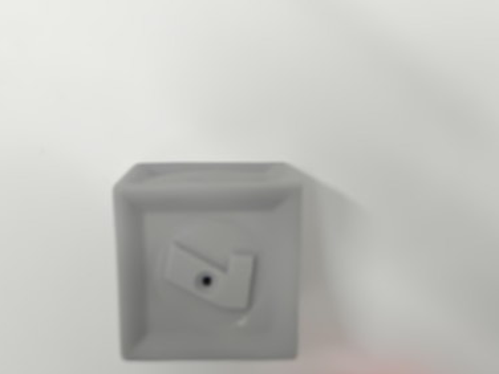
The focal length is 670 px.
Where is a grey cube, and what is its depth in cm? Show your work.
Pixel: (206, 230)
Opposite edges: (118, 261), (297, 261)
Size in the image = 297 - 118 = 179 px
Actual size ≈ 5.2 cm
Depth = focal length * actual size / size in the image = 670 * 5.2 / 179 = 19.5 cm
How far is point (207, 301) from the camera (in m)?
0.199
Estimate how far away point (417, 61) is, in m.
0.232
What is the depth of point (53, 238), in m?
0.248
